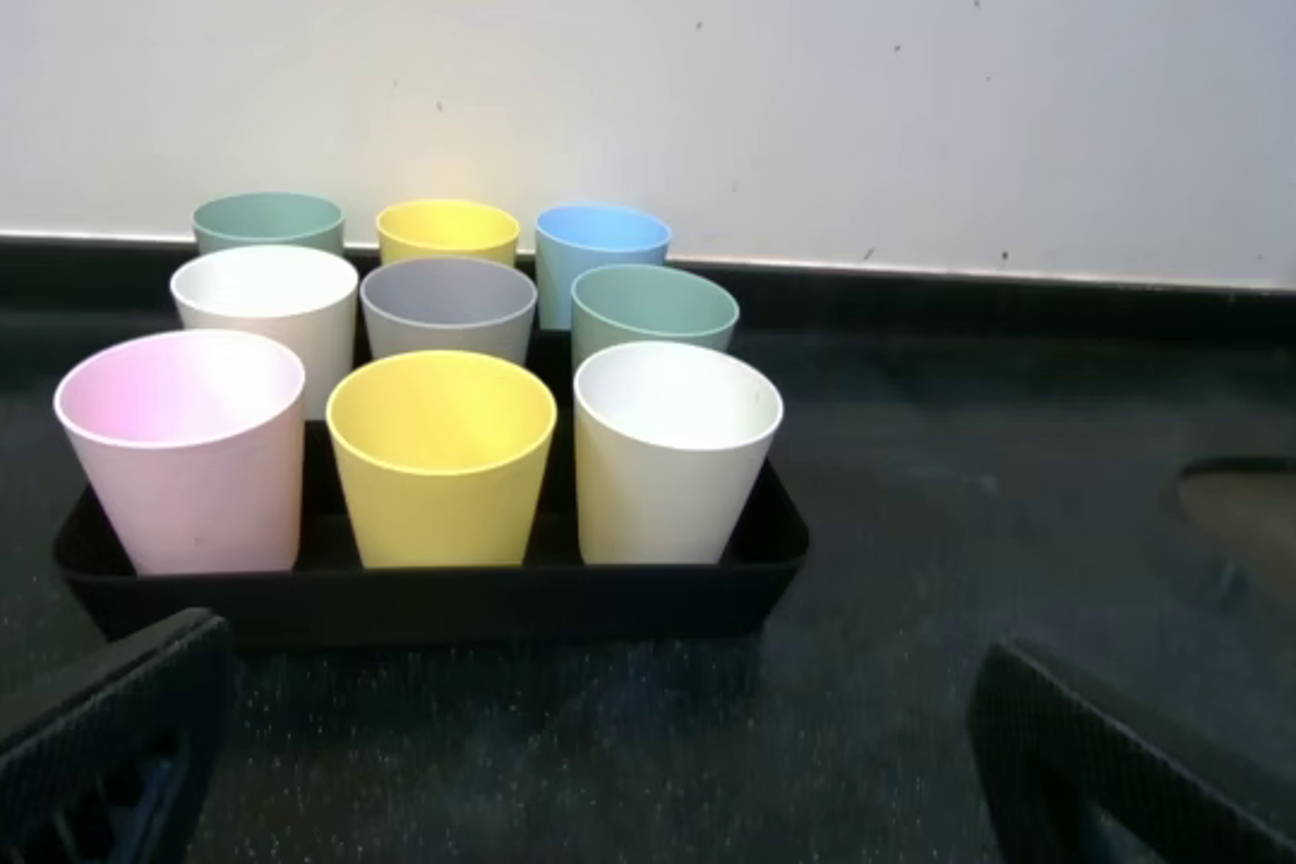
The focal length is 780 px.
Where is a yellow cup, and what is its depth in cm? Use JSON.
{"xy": [442, 416], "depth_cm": 30.6}
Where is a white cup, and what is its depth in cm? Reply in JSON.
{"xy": [678, 404], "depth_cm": 32.3}
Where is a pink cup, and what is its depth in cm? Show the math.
Position in the image: (181, 418)
Edge pixels: (177, 333), (186, 572)
Size in the image = √((186 − 177)² + (572 − 333)²) = 239 px
Physical size ≈ 8.8 cm
Distance from the camera = focal length × physical size / size in the image = 780 × 8.8 / 239 = 28.7 cm
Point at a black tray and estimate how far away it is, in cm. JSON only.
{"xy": [334, 603], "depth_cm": 26.8}
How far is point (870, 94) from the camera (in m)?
0.474
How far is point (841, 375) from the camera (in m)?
0.528
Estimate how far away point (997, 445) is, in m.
0.466
